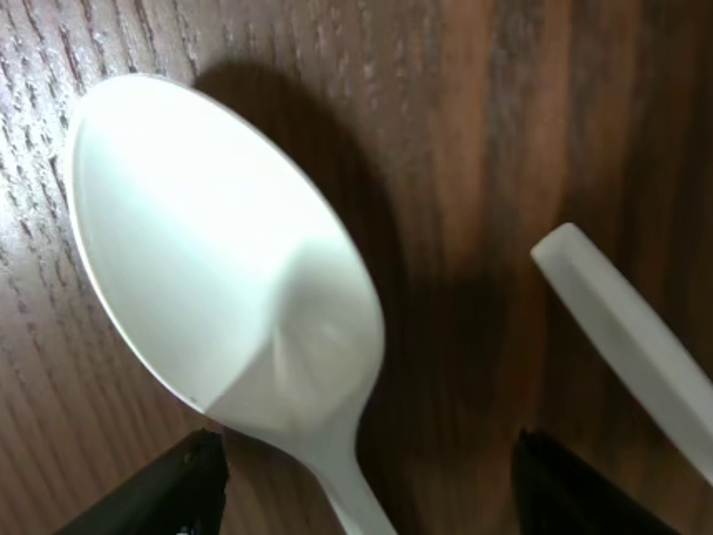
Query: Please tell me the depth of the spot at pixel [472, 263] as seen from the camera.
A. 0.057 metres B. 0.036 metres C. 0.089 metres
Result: C. 0.089 metres
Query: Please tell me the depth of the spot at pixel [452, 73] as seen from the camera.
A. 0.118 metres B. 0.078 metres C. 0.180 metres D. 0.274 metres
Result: B. 0.078 metres
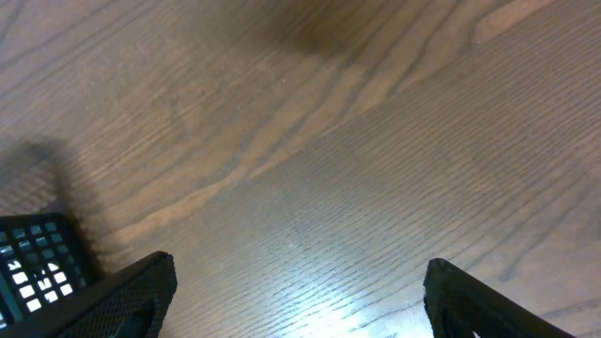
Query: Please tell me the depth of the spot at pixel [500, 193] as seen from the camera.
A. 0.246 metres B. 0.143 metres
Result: A. 0.246 metres
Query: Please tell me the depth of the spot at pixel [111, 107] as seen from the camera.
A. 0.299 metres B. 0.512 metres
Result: A. 0.299 metres
